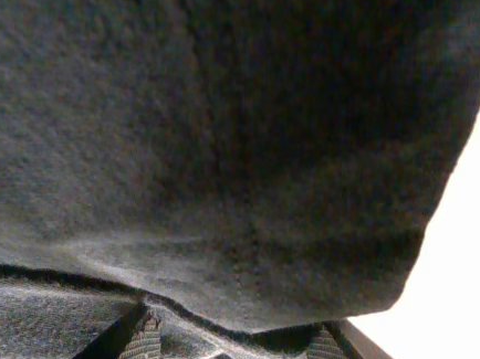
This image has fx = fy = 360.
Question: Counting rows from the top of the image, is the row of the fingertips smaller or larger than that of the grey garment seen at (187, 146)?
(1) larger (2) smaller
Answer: 1

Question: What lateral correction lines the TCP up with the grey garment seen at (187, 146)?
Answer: 0.007 metres left

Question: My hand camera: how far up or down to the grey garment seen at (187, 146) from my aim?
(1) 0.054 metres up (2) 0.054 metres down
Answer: 1

